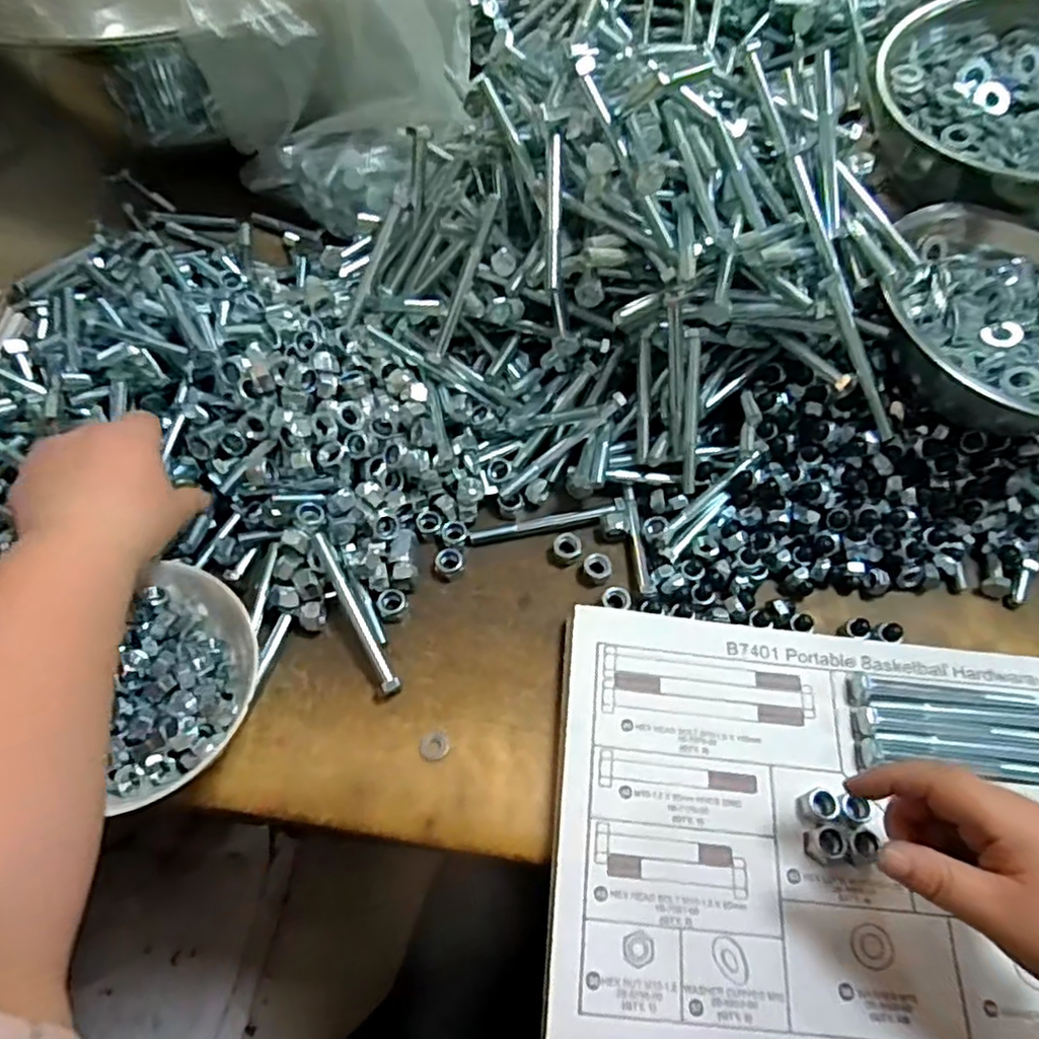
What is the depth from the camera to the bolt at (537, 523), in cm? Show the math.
Edge pixels: (469, 542), (623, 508)
True size across the view ≈ 10.5 cm
Size in the image = √((623 − 469)² + (542 − 508)²) = 158 px
Focal length ≈ 690 px
Depth = focal length × true size ÷ size in the image = 690 × 10.5 ÷ 158 = 45.9 cm
